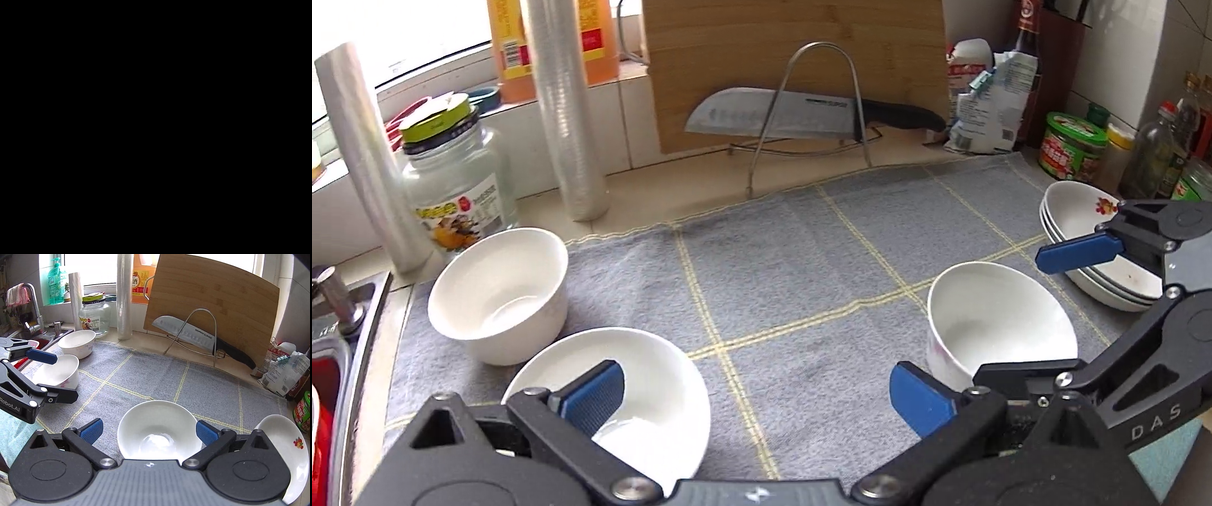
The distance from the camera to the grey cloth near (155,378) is 32 centimeters.
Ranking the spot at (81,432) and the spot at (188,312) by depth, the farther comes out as the spot at (188,312).
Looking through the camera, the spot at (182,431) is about 21 centimeters away.
